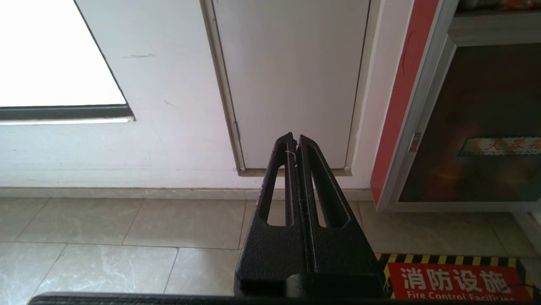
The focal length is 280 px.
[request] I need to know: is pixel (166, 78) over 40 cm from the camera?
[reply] yes
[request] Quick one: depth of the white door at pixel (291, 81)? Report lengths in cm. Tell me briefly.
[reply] Somewhere near 107 cm.
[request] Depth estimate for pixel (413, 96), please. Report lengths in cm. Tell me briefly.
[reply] Roughly 84 cm.
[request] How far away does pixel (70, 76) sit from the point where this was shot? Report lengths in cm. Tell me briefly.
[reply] It's 118 cm away.
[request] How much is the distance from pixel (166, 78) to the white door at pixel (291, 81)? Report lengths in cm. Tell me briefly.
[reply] 49 cm or so.
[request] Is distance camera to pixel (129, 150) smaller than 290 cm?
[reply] yes
